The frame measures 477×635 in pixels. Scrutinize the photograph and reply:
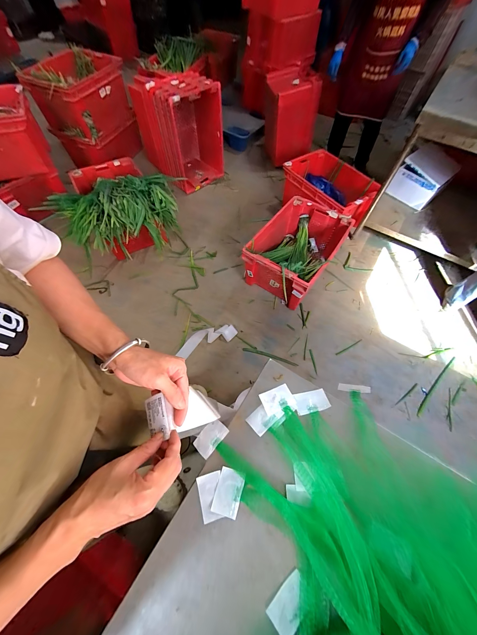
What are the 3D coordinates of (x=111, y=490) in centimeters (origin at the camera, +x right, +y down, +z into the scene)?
(-12.8, 17.4, 23.1)

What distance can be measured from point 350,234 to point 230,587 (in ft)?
6.684

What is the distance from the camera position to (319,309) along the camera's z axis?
1.509 meters

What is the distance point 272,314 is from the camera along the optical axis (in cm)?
146.3

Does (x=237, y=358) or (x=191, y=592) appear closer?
(x=191, y=592)

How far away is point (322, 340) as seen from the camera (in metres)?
1.384

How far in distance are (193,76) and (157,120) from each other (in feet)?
1.319

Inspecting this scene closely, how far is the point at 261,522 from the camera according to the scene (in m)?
0.347

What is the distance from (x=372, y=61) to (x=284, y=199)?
1.039 meters

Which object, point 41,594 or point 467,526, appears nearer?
point 467,526

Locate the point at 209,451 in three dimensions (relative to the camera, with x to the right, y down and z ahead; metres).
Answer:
(-0.050, 0.231, 0.395)

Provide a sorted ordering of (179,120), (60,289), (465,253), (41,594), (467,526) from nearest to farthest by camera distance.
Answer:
(60,289) → (467,526) → (41,594) → (465,253) → (179,120)

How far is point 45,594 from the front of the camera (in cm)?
61.5

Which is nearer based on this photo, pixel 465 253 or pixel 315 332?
pixel 315 332

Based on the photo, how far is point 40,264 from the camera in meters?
0.287

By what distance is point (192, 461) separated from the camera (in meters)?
1.062

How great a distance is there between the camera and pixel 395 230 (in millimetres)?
1702

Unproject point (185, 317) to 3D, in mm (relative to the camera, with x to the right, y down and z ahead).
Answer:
(-337, 1, 1450)

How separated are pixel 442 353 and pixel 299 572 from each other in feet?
5.174

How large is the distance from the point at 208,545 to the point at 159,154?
248.3 cm

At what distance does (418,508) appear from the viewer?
35.3cm

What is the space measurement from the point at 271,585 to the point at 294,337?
114.2 cm

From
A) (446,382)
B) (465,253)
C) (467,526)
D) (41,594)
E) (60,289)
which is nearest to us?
(60,289)
